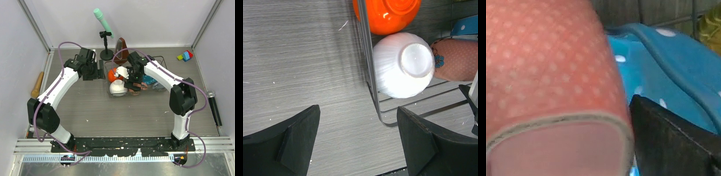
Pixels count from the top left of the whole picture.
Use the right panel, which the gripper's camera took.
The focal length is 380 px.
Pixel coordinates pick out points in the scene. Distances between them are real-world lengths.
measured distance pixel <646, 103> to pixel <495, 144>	55 mm
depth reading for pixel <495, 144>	106 mm
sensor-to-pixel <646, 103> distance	136 mm
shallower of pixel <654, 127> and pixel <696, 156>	pixel <696, 156>
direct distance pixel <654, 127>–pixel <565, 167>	30 mm
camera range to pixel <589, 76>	117 mm
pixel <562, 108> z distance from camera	108 mm
